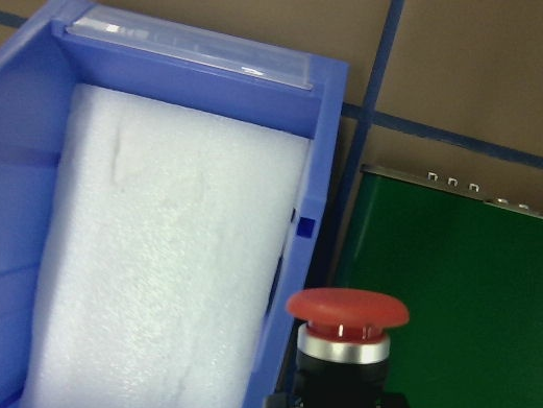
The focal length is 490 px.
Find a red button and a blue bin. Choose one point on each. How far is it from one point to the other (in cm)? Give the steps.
Red button: pixel (351, 315), depth ~ 14.3 cm
Blue bin: pixel (16, 99), depth ~ 29.9 cm
Offset across the image ~ 22.2 cm
Depth offset = 29.9 - 14.3 = 15.6 cm
Straight-line distance = sqrt(offset across the image**2 + depth offset**2) = sqrt(22.2**2 + 15.6**2) = 27.1 cm
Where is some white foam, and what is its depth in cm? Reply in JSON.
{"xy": [175, 195], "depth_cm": 36.0}
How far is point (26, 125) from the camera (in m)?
0.316
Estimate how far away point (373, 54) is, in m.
0.367
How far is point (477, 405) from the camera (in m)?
0.346
